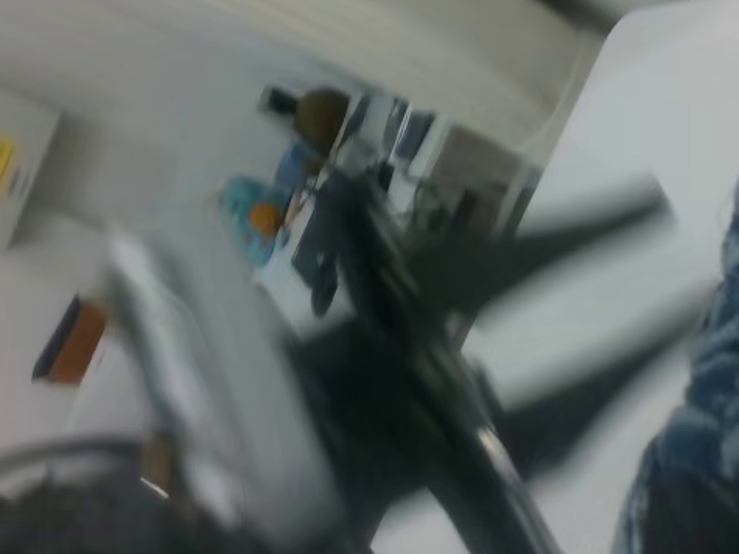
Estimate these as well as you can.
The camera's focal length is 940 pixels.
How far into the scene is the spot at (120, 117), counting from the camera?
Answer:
2.55 m
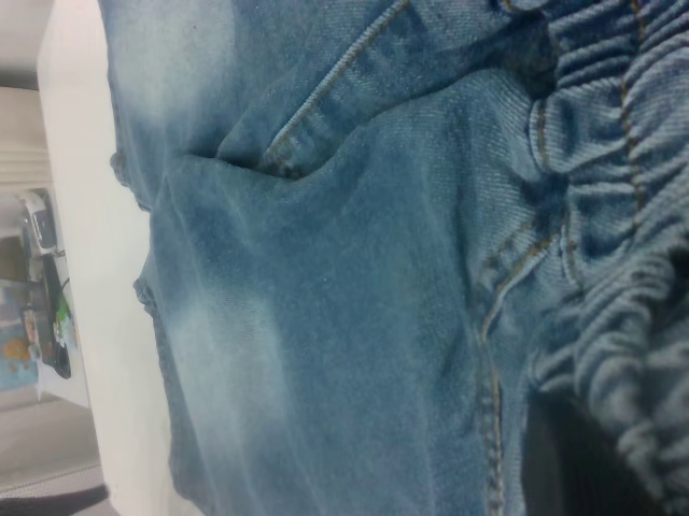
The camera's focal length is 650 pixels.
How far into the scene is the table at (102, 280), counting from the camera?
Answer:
0.69 m
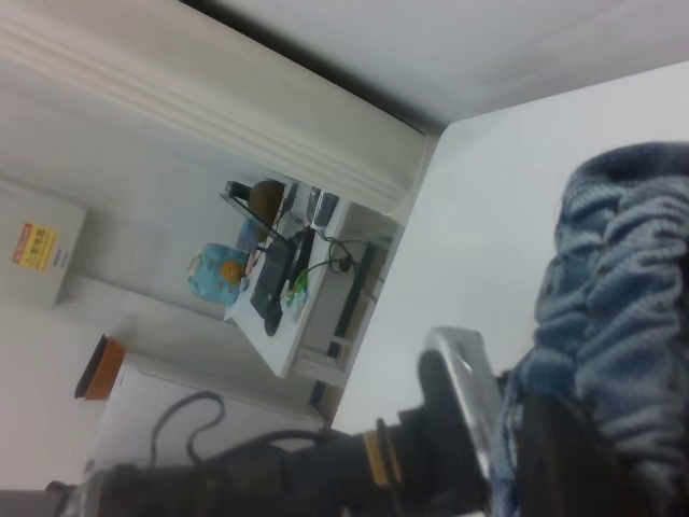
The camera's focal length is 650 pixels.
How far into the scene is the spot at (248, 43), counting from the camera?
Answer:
0.82 m
